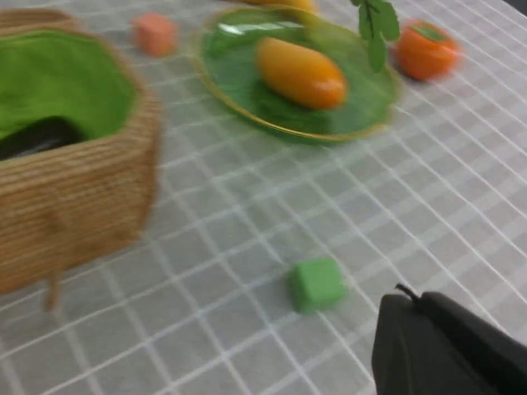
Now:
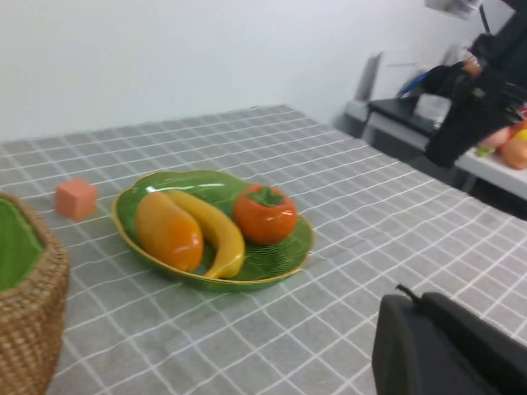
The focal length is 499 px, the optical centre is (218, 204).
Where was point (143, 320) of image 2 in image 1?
[226, 164]
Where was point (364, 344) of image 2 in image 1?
[437, 204]
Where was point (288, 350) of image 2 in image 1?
[363, 205]
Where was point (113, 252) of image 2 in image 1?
[195, 95]
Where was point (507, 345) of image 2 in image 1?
on the gripper
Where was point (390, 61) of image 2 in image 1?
out of view
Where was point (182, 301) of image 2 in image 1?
[262, 148]
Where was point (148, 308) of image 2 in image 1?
[230, 153]
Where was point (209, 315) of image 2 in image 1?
[288, 166]
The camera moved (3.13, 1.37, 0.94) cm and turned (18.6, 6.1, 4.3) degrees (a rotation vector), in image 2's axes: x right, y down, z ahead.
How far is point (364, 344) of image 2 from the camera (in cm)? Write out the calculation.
Match in image 1: (437, 204)
Lens distortion: small
With the camera's turn undone = (437, 204) rotated by (-18.6, -6.1, -4.3) degrees = (390, 353)
Disparity in x = 390 - 364 = 26 px
Pixels from centre = 390 - 218 = 172 px
Depth = (focal length * move right - pixels from centre * move ahead) / disparity = (499 * 3.13 - 172 * 0.94) / 26 = (1561.87 - 161.68) / 26 = 1400.19 / 26 = 53.9 cm
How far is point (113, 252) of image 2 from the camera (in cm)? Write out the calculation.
Match in image 1: (195, 95)
Lens distortion: small
With the camera's turn undone = (195, 95) rotated by (-18.6, -6.1, -4.3) degrees = (140, 263)
Disparity in x = 140 - 113 = 27 px
Pixels from centre = 140 - 218 = -78 px
Depth = (focal length * move right - pixels from centre * move ahead) / disparity = (499 * 3.13 - (-78) * 0.94) / 27 = (1561.87 - (-73.32)) / 27 = 1635.19 / 27 = 60.6 cm
